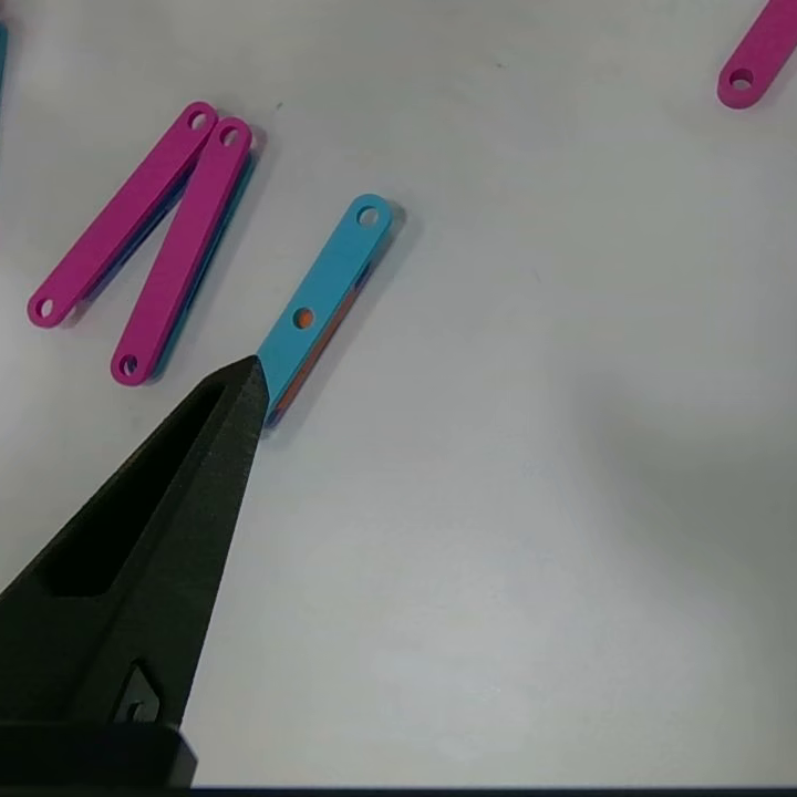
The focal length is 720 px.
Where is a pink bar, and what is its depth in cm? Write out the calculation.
Position in the image: (229, 145)
Edge pixels: (126, 384), (240, 120)
Size in pixels = √((240 - 126)² + (384 - 120)²) = 288 px
Physical size ≈ 12.8 cm
Depth = focal length × physical size / size in pixels = 720 × 12.8 / 288 = 32.0 cm
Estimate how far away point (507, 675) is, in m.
0.266
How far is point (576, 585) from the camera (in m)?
0.266
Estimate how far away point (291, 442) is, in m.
0.302
